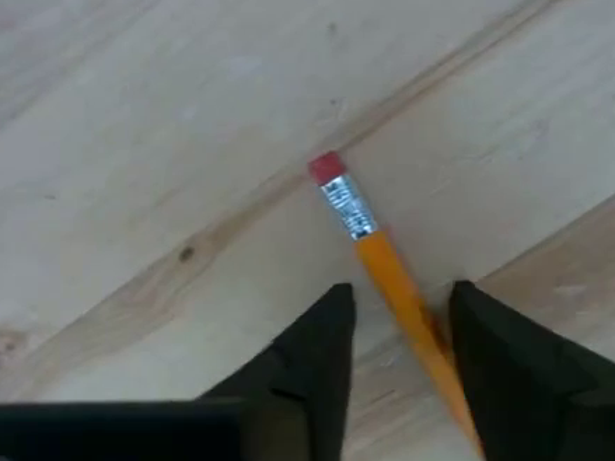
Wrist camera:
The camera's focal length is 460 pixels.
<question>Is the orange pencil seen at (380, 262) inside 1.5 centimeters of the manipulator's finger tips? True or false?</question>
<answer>False</answer>
